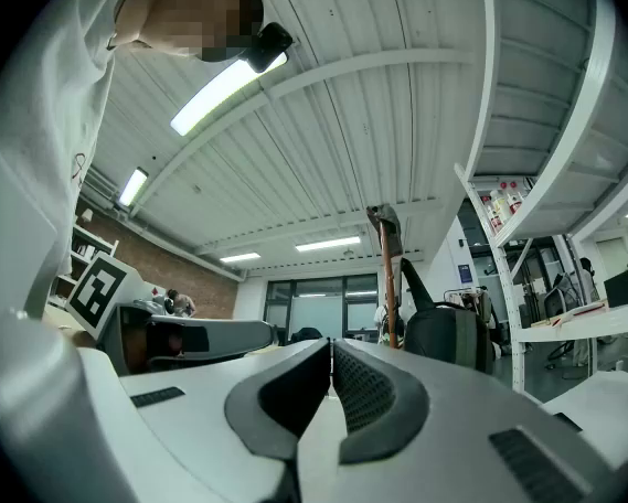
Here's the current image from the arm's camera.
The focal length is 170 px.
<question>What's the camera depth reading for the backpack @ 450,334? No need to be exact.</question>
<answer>Along the camera's viewing axis, the backpack @ 450,334 is 0.4 metres out.</answer>
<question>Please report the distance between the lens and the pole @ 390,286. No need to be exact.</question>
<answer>The estimated depth of the pole @ 390,286 from the camera is 0.6 metres.</answer>
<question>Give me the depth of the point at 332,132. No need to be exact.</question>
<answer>The scene depth at the point at 332,132 is 1.5 metres.</answer>
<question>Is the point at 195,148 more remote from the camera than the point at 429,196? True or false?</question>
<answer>false</answer>
